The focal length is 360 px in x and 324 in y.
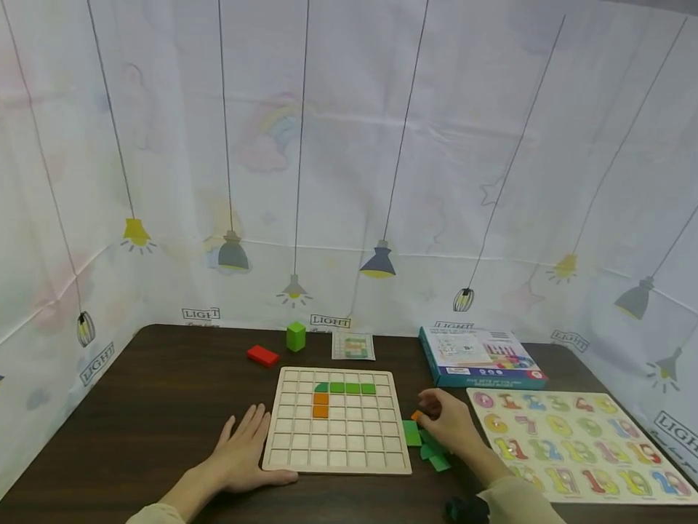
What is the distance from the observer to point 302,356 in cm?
76.7

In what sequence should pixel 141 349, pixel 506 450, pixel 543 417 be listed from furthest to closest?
pixel 141 349 > pixel 543 417 > pixel 506 450

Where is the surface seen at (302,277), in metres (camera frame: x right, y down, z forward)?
(-0.098, 0.037, 0.761)

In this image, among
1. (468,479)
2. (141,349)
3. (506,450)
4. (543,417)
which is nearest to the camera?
(468,479)

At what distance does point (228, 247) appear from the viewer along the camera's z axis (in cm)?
74.0

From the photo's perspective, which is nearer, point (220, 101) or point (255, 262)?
point (220, 101)

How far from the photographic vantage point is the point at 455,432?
1.769 feet

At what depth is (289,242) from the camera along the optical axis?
71.3 cm

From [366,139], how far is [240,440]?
1.876 ft

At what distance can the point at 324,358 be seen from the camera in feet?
2.517

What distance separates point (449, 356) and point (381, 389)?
0.170 m

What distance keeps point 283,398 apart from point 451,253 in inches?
17.57

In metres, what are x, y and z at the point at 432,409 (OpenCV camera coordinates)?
(0.149, 0.292, 0.636)

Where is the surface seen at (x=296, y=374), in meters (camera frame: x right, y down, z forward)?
(-0.104, 0.249, 0.715)

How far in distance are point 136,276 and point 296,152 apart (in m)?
0.464

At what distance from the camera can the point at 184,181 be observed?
0.670m

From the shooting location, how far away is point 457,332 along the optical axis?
0.825 m

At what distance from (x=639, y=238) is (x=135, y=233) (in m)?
0.999

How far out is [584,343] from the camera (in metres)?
0.815

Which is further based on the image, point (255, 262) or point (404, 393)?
point (255, 262)

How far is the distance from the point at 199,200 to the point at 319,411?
48.6 cm

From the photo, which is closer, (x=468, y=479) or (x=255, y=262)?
(x=468, y=479)

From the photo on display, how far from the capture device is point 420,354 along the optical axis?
2.596 ft
